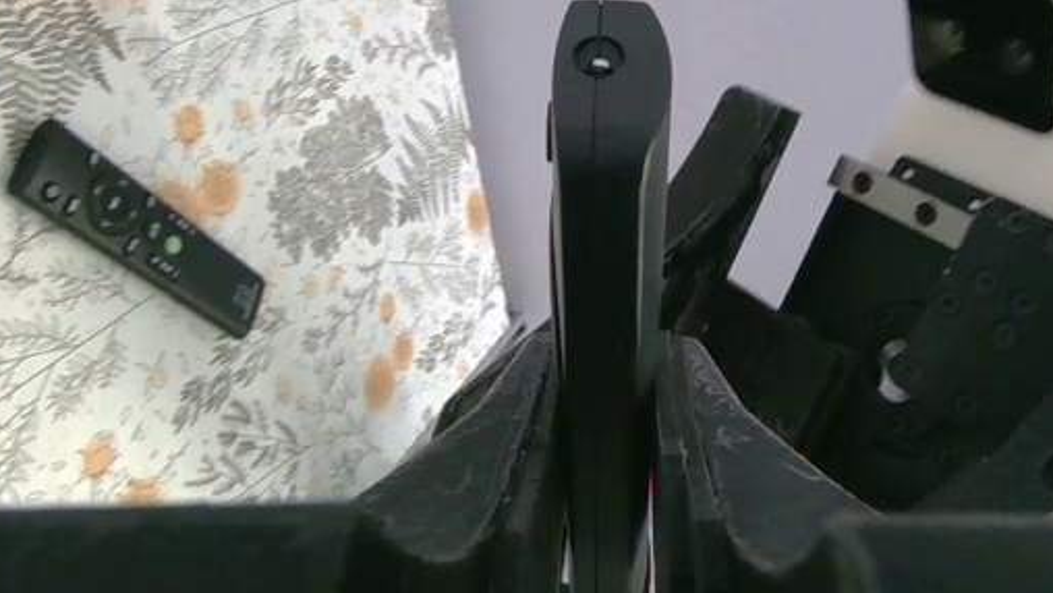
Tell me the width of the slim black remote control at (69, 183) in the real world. ~3.5 cm.
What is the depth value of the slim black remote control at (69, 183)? ~38.5 cm.
